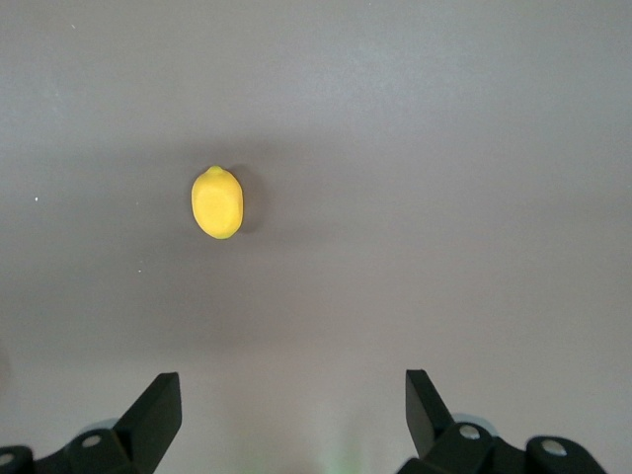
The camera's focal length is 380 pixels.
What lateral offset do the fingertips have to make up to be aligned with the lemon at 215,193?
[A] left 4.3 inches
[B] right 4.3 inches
A
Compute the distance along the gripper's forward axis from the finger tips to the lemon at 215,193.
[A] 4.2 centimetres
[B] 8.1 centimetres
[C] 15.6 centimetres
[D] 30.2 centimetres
D
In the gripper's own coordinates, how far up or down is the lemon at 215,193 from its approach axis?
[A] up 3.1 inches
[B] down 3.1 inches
A
